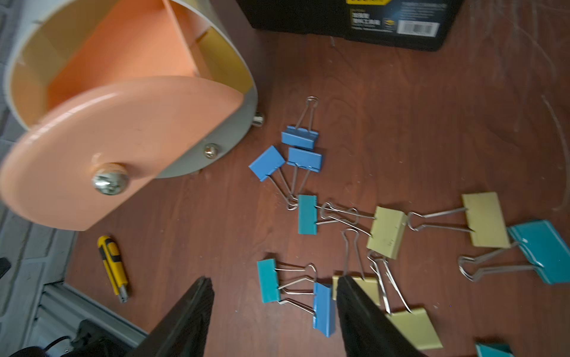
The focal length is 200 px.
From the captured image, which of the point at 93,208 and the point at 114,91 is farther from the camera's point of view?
the point at 93,208

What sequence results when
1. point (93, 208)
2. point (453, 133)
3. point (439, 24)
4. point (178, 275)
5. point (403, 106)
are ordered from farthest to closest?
point (178, 275) > point (403, 106) > point (453, 133) > point (439, 24) > point (93, 208)

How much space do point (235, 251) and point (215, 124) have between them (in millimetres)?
228

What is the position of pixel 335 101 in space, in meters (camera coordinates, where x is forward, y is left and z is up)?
(0.311, -0.092, 0.107)

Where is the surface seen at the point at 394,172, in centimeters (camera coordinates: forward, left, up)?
(26.1, -15.5, 0.4)

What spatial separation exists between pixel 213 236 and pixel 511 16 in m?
0.501

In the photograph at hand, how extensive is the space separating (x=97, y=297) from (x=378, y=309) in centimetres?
58.4

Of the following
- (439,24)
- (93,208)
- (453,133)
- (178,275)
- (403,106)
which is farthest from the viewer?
(178,275)

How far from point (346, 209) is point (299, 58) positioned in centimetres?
25.3

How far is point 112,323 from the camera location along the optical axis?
394 mm

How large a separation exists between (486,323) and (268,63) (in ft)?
1.445

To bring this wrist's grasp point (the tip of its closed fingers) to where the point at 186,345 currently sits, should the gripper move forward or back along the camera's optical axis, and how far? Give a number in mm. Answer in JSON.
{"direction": "back", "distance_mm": 29}

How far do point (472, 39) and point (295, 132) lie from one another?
0.826ft

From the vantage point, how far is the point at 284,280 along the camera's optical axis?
0.287m

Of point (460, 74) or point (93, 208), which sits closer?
point (93, 208)

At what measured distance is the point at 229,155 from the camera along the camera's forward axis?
14.53 inches

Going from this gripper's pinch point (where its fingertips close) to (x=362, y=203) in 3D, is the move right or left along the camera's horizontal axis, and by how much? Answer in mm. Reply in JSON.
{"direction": "right", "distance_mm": 116}

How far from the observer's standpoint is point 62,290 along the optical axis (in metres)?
0.484

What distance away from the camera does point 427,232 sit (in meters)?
0.236

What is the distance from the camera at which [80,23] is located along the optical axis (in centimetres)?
16.0

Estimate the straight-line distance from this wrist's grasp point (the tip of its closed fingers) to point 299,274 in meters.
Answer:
0.204

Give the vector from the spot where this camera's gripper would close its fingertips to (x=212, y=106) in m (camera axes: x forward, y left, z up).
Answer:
(0.049, 0.046, 0.096)

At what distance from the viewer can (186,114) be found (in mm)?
139

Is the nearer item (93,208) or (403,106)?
(93,208)

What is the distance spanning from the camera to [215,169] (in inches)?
14.76

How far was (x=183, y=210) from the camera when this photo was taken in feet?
1.265

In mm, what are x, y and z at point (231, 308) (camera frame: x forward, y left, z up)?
(309, 70, -191)
